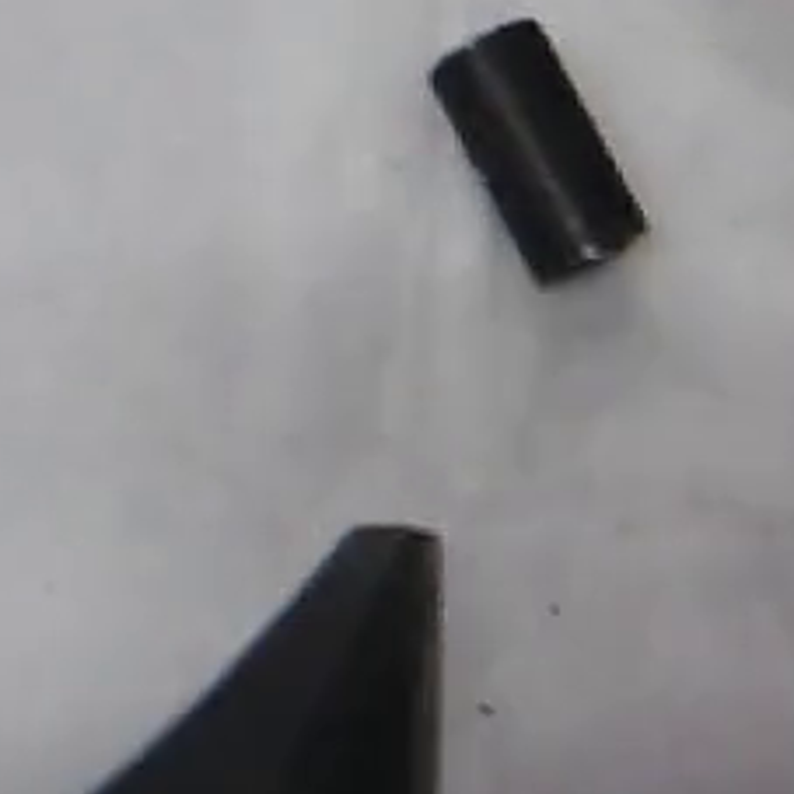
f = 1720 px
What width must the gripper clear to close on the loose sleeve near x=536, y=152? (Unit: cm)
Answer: Probably around 1.8 cm.
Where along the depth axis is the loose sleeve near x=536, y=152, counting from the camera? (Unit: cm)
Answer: It's roughly 23.6 cm from the lens.
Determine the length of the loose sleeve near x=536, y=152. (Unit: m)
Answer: Somewhere around 0.036 m.
